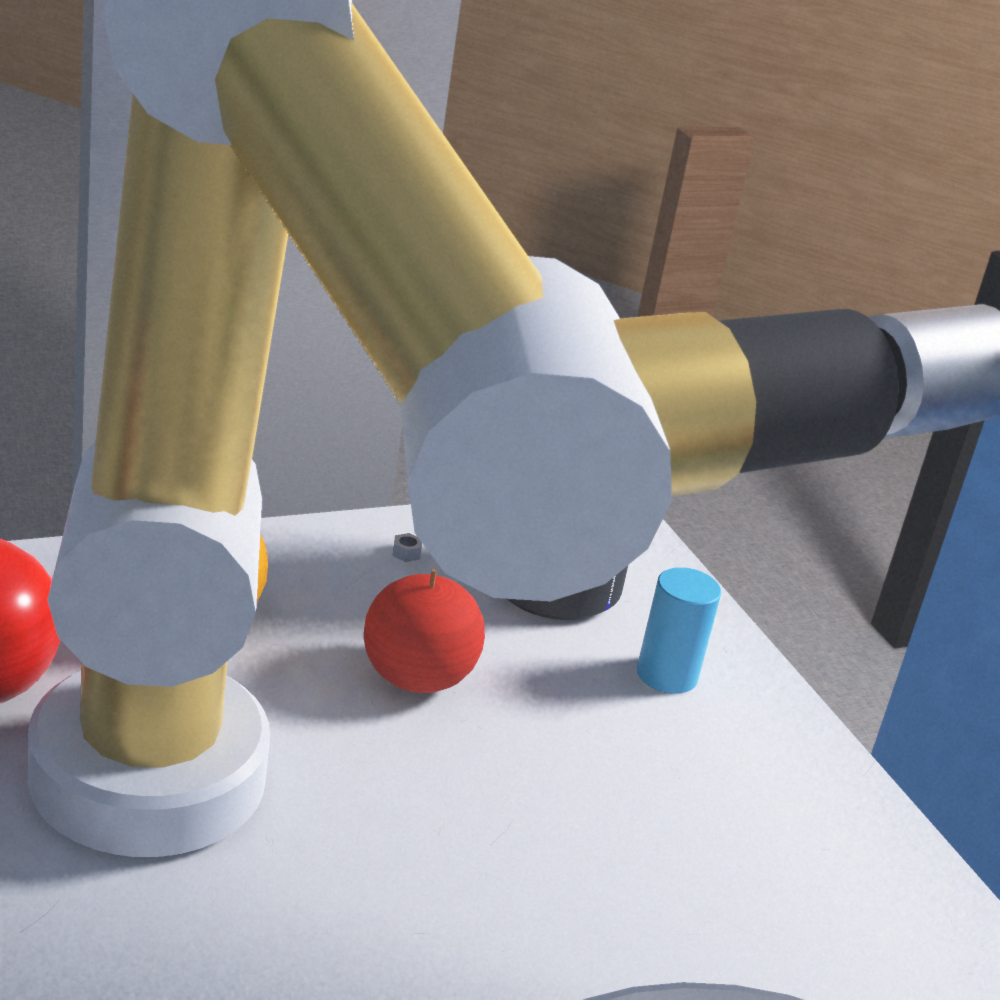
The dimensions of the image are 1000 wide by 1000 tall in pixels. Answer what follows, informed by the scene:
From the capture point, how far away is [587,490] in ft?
1.639

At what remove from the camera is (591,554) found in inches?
20.15

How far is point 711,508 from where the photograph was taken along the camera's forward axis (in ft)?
8.900

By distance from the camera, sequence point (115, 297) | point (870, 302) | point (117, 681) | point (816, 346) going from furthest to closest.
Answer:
1. point (870, 302)
2. point (117, 681)
3. point (115, 297)
4. point (816, 346)

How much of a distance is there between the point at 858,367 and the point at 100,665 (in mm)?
321

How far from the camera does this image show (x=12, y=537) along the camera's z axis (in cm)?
233.7

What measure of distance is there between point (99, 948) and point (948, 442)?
71.37 inches

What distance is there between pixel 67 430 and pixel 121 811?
2003 millimetres

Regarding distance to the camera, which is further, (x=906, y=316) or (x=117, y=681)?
(x=117, y=681)

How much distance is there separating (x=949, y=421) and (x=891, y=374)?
39 millimetres

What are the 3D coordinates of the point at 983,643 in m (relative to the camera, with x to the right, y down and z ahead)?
(0.353, 0.105, 1.204)

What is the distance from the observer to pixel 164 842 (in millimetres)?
708

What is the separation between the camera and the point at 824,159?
3.164 meters

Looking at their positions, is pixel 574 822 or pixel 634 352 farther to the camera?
pixel 574 822

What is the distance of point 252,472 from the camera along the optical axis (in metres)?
0.716

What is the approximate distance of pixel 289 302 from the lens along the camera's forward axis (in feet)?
7.063

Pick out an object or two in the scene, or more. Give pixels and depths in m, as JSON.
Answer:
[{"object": "cylinder", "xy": [678, 630], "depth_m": 0.855}]

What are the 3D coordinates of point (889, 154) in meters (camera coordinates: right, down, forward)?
(0.733, -0.650, 3.105)
